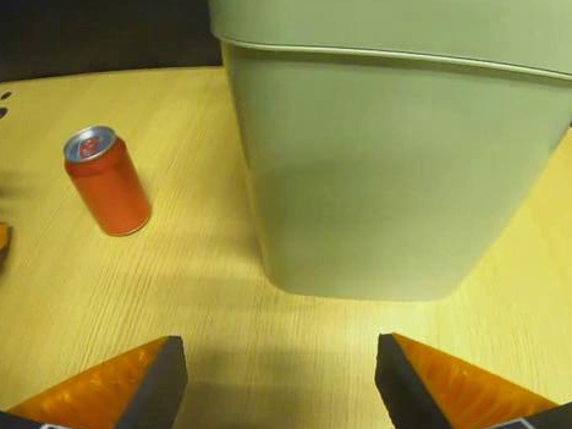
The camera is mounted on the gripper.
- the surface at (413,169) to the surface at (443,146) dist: 2.2 centimeters
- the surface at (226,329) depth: 31.4 centimeters
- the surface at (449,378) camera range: 10.9 centimeters
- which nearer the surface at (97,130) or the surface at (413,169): The surface at (413,169)
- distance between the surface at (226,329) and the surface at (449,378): 23.3 centimeters
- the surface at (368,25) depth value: 12.8 centimeters
